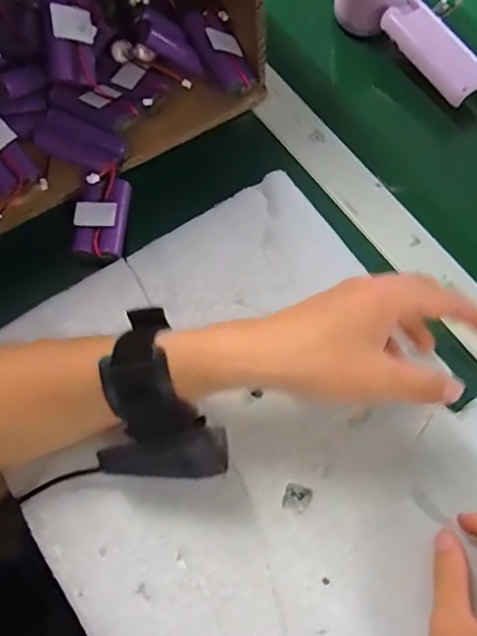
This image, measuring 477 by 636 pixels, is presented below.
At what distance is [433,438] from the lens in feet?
1.02

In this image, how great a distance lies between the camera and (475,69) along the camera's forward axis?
42.6 cm

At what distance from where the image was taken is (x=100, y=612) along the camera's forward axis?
0.910 feet

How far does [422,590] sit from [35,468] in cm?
24.5

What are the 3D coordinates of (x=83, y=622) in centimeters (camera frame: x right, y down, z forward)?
(-9.0, 17.6, 27.6)

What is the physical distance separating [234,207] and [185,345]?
170mm

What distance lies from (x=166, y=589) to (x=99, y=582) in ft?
0.13

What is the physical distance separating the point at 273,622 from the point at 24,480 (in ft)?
0.57

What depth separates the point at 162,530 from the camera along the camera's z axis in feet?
0.97

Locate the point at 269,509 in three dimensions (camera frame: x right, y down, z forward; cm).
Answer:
(2.0, 12.0, 30.0)

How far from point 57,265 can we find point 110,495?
21.7 centimetres

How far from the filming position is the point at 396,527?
0.955 ft

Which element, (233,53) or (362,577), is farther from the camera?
(233,53)

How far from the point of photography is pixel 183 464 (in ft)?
0.90

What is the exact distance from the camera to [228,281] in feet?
1.21

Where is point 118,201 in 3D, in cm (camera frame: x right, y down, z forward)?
(-9.0, -8.7, 39.6)

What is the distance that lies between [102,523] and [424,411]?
21.9 cm

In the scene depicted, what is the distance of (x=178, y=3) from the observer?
443 millimetres

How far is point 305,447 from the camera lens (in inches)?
12.48

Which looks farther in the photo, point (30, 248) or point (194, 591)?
point (30, 248)

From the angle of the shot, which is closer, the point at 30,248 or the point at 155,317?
the point at 155,317
